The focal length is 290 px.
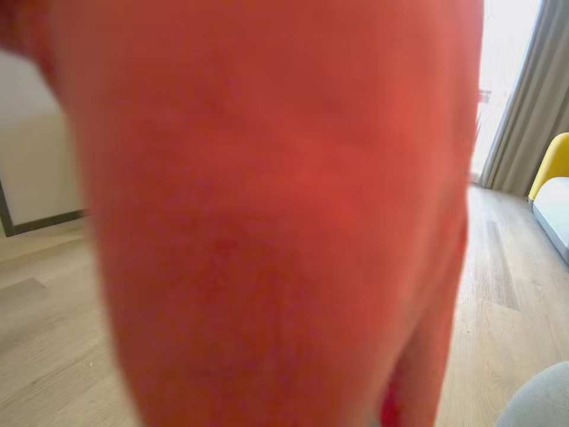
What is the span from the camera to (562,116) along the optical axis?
269.1cm

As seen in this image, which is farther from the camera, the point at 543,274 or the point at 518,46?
the point at 518,46

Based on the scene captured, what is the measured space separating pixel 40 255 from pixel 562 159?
10.599 ft

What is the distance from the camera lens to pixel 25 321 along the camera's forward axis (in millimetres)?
778

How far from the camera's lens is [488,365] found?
81.3 cm

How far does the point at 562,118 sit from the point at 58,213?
4.00 meters

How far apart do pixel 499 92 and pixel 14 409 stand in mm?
3967

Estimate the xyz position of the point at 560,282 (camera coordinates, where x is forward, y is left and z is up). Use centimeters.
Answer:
(128.8, -123.5, -31.0)

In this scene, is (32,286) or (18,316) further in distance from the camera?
(32,286)

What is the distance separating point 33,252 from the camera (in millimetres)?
1082

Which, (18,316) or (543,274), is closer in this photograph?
(18,316)

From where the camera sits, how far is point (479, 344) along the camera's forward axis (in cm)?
88.6

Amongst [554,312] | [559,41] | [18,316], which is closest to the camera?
[18,316]

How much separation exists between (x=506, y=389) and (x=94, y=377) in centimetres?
100.8

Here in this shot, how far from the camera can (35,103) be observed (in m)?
1.13

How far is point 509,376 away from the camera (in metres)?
0.78

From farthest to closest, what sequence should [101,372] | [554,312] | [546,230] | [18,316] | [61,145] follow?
[546,230] → [61,145] → [554,312] → [18,316] → [101,372]

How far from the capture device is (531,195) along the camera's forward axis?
237.1cm

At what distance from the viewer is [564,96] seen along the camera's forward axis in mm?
2649

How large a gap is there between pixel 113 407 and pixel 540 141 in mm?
3775

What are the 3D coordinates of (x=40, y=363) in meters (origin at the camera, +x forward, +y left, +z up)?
(0.666, 0.570, -0.349)

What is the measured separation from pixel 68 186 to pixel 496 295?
6.182 feet

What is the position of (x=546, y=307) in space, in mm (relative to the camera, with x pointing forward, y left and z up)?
(1101, -1000, -359)
